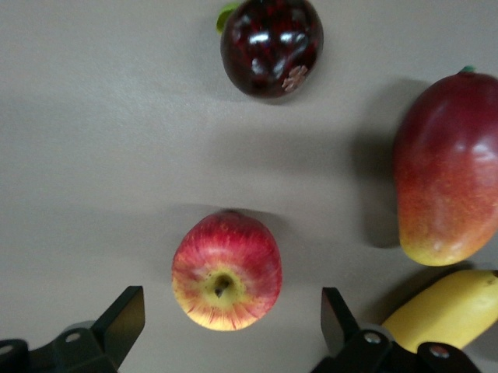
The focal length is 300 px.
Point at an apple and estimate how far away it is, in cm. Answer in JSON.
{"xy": [227, 266], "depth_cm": 17.6}
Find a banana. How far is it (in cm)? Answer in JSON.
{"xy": [455, 310], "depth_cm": 20.7}
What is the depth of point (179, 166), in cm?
23.0
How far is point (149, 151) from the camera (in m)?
0.228
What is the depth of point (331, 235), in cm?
23.5
